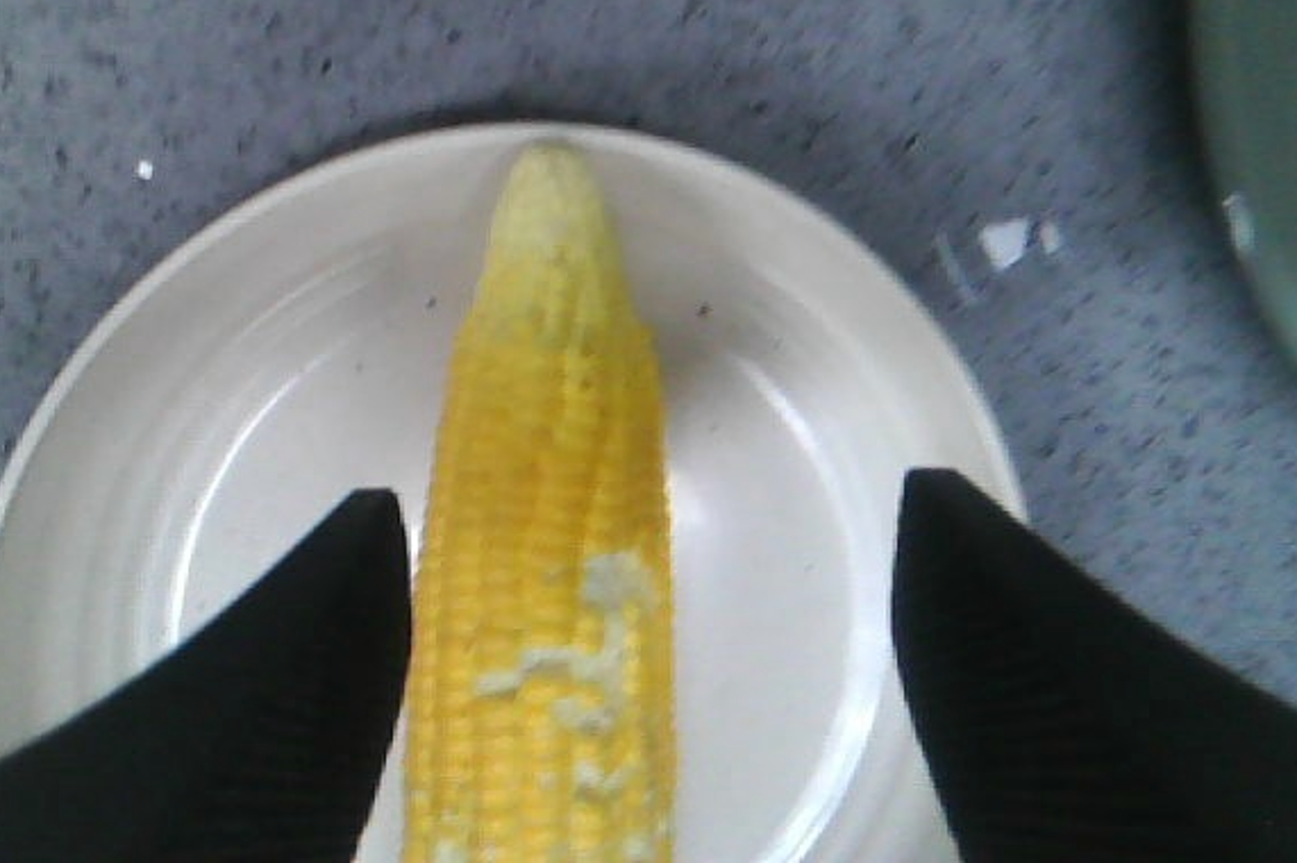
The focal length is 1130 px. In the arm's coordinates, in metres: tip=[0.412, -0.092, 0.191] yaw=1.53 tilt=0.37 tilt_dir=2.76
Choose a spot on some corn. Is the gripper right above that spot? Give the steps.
Corn: at (544, 748)
Where the gripper would land: (594, 439)
Gap right in the picture ~ -0.008 m
Gap up in the picture ~ -0.048 m
Picture right, in the arm's axes = (cos(yaw), sin(yaw)) = (cos(1.53), sin(1.53)) = (0.041, 0.999)
Picture up, in the arm's axes = (-sin(yaw), cos(yaw)) = (-0.999, 0.041)
Move = gap right * picture right + gap up * picture up = -0.008 * (0.041, 0.999) + (-0.048) * (-0.999, 0.041) = (0.048, -0.010) m
Target = tip + move = (0.412, -0.092) + (0.048, -0.010) = (0.460, -0.102) m
Length of the move = sqrt(0.048**2 + (-0.010)**2) = 0.049 m
Lined up (within 0.02 m)? 0.049 >= 0.02, so no
